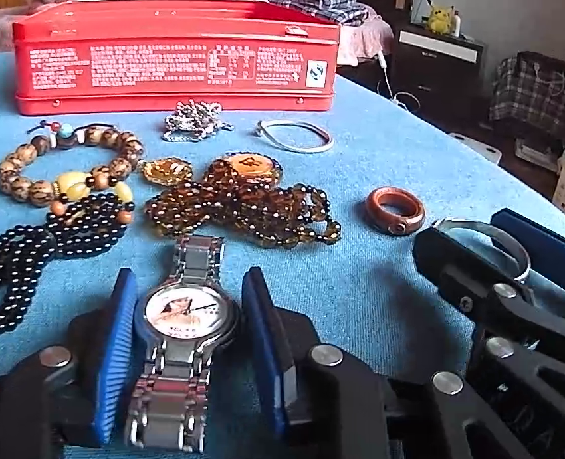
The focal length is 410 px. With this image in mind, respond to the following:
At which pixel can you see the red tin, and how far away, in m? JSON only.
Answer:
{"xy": [175, 56], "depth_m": 0.252}

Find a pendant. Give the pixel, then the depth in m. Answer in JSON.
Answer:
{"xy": [242, 200], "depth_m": 0.163}

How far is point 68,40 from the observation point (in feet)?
0.724

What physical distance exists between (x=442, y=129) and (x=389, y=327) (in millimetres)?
2088

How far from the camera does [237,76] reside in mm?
275

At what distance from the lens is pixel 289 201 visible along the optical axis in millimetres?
164

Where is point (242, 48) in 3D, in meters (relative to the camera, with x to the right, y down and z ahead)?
(-0.024, -0.126, 0.265)

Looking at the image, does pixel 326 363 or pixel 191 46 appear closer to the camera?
pixel 326 363

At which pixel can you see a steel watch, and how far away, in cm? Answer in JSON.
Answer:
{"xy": [186, 316], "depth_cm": 10.9}

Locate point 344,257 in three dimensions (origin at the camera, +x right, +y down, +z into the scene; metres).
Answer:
(0.025, 0.011, 0.160)

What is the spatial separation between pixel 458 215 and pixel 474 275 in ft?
0.269

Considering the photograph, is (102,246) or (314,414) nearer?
(314,414)

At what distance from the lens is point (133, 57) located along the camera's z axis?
243mm

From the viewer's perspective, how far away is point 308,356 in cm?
8.3

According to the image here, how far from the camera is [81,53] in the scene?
0.751 feet

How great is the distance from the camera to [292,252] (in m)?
0.159

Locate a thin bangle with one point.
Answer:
(296,135)

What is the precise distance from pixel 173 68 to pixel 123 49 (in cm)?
3.7

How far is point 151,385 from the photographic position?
0.086m

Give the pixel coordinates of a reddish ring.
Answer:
(395, 210)

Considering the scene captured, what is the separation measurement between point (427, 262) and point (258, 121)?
0.156 m
